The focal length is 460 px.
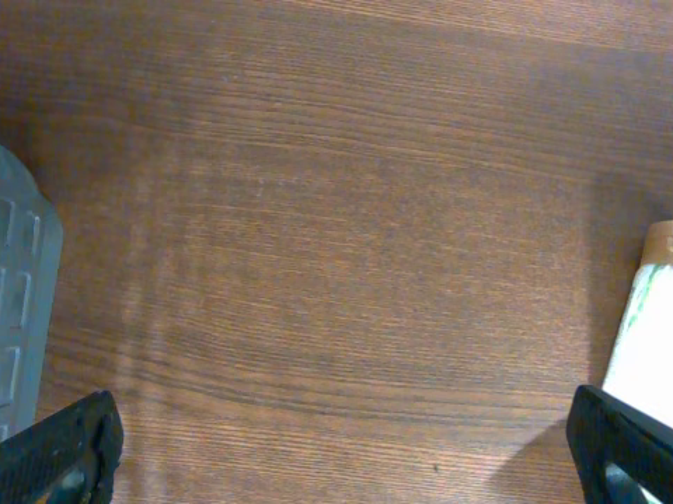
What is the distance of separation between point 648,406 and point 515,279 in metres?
0.102

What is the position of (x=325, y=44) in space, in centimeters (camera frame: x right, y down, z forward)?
(-0.7, -14.7, 32.0)

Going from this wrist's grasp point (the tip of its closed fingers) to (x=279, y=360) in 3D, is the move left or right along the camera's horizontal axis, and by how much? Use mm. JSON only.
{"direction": "left", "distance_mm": 36}

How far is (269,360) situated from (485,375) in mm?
133

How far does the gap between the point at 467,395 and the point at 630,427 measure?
21.0 centimetres

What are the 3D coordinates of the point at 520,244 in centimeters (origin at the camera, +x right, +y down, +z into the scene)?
(12.1, -0.5, 29.4)

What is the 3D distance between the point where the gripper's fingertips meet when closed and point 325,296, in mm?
190

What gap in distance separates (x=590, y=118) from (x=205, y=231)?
0.275 m

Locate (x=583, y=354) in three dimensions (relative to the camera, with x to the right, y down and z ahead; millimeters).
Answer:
(156, 65, 281)

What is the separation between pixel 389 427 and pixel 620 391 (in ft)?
0.456

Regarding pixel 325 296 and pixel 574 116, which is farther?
pixel 574 116

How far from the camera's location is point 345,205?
11.69 inches

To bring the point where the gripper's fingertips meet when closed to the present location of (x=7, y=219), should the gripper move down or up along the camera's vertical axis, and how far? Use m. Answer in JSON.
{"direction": "up", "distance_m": 0.050}

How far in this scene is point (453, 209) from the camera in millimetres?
298

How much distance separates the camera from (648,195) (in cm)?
30.3

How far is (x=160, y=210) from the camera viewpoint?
0.964ft

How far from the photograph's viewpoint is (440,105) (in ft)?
1.025

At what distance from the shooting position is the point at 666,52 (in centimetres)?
32.5

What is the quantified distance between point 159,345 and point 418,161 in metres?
0.202

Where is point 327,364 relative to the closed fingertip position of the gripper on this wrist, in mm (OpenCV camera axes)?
(-7, 35, 182)

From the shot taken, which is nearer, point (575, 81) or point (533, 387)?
point (533, 387)

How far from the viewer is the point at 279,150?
11.95 inches

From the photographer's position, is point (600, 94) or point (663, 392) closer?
point (663, 392)

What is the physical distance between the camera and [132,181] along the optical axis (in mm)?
297

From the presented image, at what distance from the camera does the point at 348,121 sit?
1.013 ft
